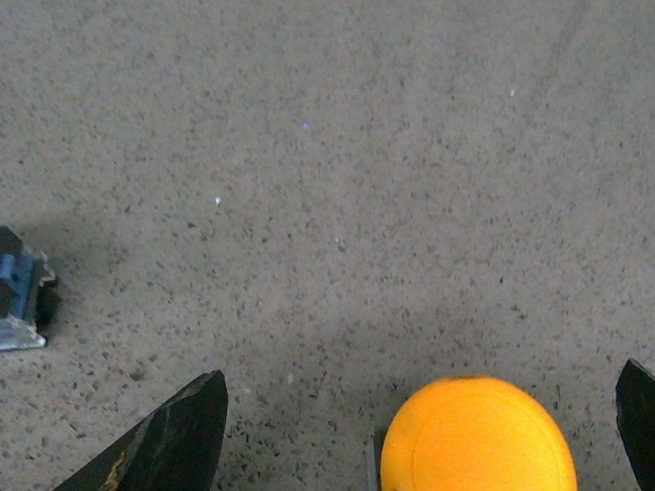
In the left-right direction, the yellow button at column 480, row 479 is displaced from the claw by 1 cm right.
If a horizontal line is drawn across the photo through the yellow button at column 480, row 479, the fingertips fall above it.
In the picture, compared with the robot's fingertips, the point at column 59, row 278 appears higher.
